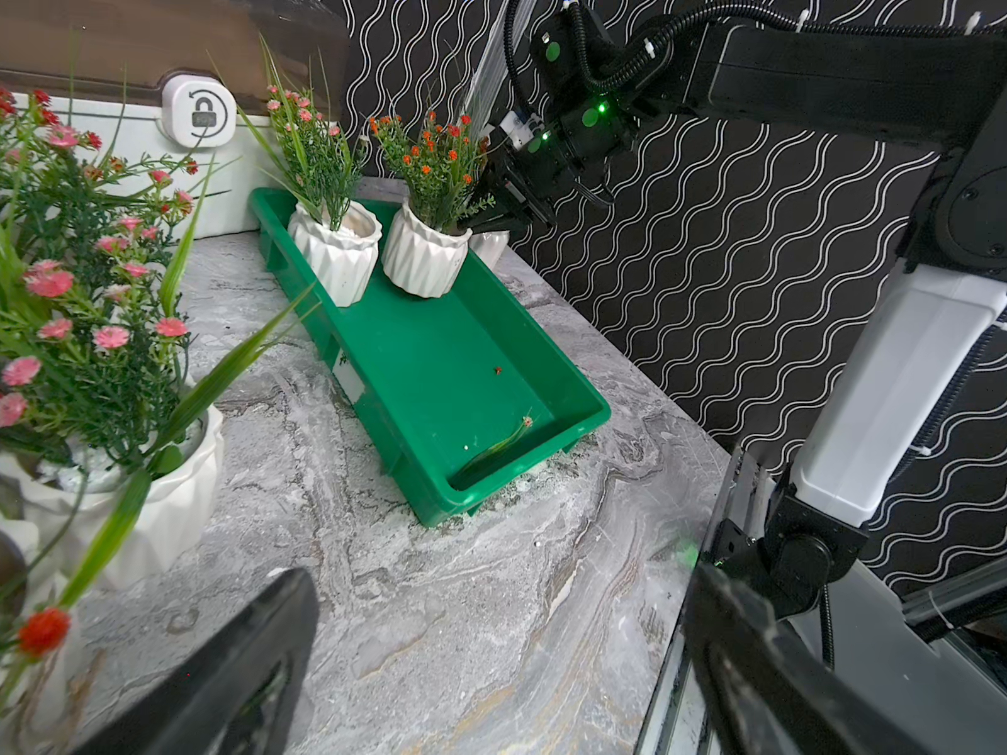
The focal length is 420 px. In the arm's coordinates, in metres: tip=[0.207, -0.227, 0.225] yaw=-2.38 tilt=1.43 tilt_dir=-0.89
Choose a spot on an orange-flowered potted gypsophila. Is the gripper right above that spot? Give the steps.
Orange-flowered potted gypsophila: at (438, 158)
Spot straight below the gripper: below the image
Error right in the image ≈ -0.057 m
Error up in the image ≈ 0.427 m
Image right, in the arm's axes = (cos(yaw), sin(yaw)) = (cos(-2.38), sin(-2.38)) = (-0.724, -0.690)
Image up, in the arm's axes = (-sin(yaw), cos(yaw)) = (0.690, -0.724)
Move = error right × image right + error up × image up = -0.057 × (-0.724, -0.690) + 0.427 × (0.690, -0.724) = (0.336, -0.270) m
Target = tip + move = (0.207, -0.227) + (0.336, -0.270) = (0.543, -0.497) m
Distance to move = √(0.336² + (-0.270)²) = 0.431 m
Lined up (within 0.02 m)? 0.431 ≥ 0.02, so no
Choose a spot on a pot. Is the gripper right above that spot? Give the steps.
Pot: at (426, 255)
Spot straight below the gripper: below the image
Error right in the image ≈ -0.032 m
Error up in the image ≈ 0.401 m
Image right, in the arm's axes = (cos(yaw), sin(yaw)) = (cos(-2.38), sin(-2.38)) = (-0.724, -0.690)
Image up, in the arm's axes = (-sin(yaw), cos(yaw)) = (0.690, -0.724)
Move = error right × image right + error up × image up = -0.032 × (-0.724, -0.690) + 0.401 × (0.690, -0.724) = (0.300, -0.268) m
Target = tip + move = (0.207, -0.227) + (0.300, -0.268) = (0.507, -0.495) m
Distance to move = √(0.300² + (-0.268)²) = 0.402 m
Lined up (within 0.02 m)? 0.402 ≥ 0.02, so no
